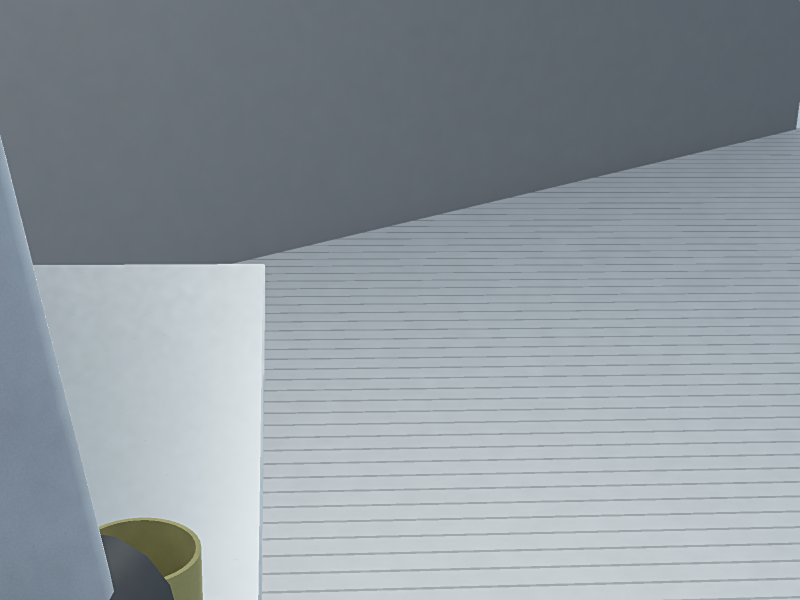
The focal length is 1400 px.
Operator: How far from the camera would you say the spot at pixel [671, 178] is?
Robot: 4.72 metres.
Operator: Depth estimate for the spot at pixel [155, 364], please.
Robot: 1.25 metres.
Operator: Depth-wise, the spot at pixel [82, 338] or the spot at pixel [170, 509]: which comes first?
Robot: Looks like the spot at pixel [170, 509].
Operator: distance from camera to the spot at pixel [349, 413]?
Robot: The spot at pixel [349, 413] sits about 2.99 metres away.
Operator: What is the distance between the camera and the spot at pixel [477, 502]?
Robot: It's about 2.65 metres away.
